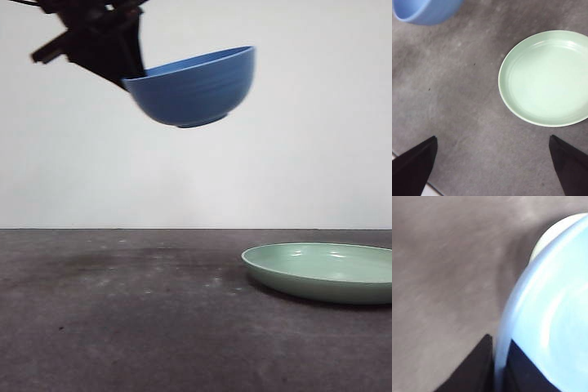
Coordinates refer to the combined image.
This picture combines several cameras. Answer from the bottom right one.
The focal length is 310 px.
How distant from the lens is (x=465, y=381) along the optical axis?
0.089m

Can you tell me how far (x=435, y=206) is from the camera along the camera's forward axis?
357 mm

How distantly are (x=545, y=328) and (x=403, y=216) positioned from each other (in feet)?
0.819

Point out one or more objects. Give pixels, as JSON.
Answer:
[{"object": "plate", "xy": [554, 235]}]

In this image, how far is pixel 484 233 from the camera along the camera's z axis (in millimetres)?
364

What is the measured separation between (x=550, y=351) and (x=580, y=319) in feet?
0.072

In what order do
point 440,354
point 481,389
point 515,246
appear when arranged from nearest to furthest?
1. point 481,389
2. point 440,354
3. point 515,246

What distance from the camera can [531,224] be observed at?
384 millimetres

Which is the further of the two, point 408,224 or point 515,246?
point 515,246

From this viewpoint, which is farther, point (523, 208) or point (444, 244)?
point (523, 208)

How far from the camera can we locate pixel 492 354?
0.115 metres

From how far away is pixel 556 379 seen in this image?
6.08 inches

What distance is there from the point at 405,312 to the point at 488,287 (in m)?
0.092

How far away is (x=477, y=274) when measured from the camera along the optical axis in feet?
1.145

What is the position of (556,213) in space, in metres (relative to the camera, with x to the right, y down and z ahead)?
(0.087, -0.105, 0.396)

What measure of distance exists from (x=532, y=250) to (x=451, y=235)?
9.9cm

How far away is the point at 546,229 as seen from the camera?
0.387 meters

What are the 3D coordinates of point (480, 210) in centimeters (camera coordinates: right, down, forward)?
(-1.2, -10.1, 37.0)
